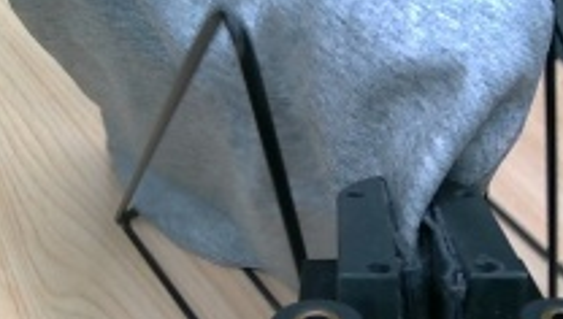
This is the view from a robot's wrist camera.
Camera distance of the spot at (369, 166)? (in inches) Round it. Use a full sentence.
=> Seen from the camera, the spot at (369, 166) lies at a depth of 5 in.
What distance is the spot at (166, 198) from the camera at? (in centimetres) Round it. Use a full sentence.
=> From the lens, the spot at (166, 198) is about 26 cm away.
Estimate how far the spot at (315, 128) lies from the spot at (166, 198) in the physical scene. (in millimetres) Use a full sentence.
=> The spot at (315, 128) lies at a distance from the spot at (166, 198) of about 143 mm.
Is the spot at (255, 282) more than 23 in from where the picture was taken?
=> Nope
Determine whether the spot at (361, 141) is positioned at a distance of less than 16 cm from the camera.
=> Yep
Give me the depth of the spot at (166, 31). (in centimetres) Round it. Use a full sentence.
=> Relative to the camera, the spot at (166, 31) sits at a depth of 17 cm.
